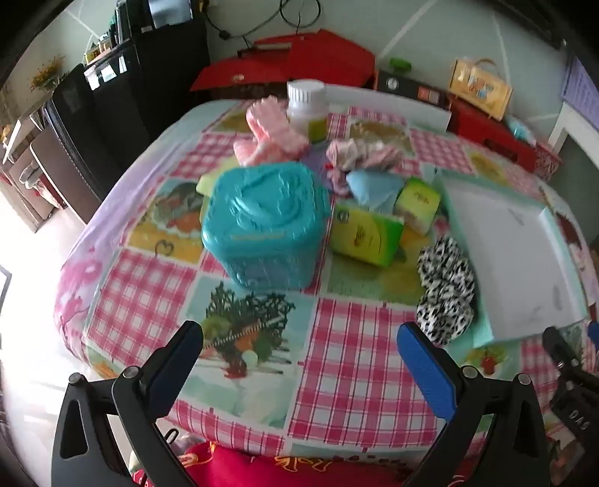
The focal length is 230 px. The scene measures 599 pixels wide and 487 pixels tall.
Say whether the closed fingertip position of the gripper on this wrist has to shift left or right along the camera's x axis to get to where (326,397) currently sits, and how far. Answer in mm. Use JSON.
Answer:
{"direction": "right", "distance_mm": 22}

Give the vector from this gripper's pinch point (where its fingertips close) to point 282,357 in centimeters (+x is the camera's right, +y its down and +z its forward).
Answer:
(-1.2, 4.6, 4.2)

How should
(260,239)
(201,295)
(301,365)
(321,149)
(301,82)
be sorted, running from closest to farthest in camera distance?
(260,239), (301,365), (201,295), (301,82), (321,149)

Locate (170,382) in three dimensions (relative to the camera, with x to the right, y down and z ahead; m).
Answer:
(-0.048, 0.047, 0.067)

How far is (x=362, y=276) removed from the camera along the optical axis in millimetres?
213

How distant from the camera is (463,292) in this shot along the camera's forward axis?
15.5 centimetres

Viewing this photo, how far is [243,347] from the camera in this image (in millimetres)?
178

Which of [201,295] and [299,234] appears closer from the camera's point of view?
[299,234]

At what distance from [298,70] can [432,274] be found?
0.537 m

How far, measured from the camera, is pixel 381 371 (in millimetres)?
162

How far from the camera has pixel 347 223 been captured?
0.197 metres

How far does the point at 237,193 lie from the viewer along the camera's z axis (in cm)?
14.9

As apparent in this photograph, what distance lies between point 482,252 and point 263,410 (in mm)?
289

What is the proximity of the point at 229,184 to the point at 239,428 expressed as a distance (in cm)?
18.7

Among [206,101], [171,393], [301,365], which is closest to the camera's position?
[171,393]

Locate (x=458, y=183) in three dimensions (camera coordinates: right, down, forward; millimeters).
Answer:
(234, -108, 266)

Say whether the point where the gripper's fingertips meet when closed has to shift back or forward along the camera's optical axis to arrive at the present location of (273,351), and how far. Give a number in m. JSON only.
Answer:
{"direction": "forward", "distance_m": 0.045}

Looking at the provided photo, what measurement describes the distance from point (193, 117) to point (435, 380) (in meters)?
0.581

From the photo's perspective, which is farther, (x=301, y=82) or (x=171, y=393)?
(x=301, y=82)

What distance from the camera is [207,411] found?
0.473ft

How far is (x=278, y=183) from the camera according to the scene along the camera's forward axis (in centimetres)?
15.3

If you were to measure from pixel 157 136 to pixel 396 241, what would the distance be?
796 mm

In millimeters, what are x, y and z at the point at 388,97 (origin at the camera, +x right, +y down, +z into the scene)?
(207, -371, 408)

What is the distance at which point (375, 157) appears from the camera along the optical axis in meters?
0.202

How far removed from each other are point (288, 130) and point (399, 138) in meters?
0.216

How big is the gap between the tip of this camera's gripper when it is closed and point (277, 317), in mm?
68

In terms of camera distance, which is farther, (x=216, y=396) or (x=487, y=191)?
(x=487, y=191)
